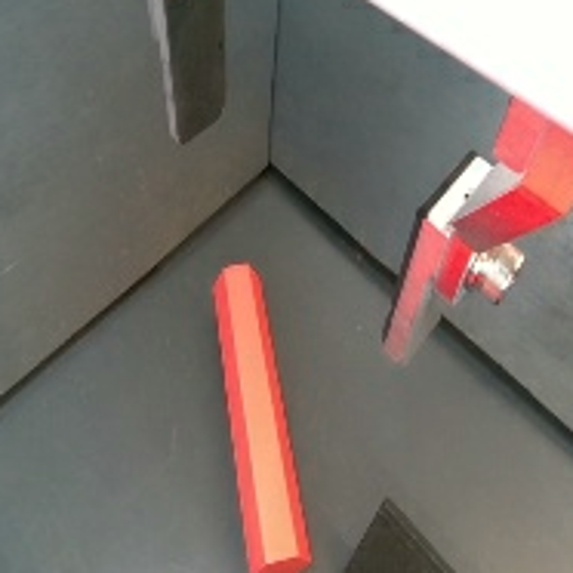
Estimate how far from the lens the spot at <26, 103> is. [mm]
303 mm

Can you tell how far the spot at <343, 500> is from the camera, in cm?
28.6 cm

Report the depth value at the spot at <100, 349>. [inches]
12.8 in

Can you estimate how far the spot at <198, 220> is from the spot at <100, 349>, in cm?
10.5 cm

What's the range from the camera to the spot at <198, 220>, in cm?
37.4 cm

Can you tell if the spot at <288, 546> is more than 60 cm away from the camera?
nope

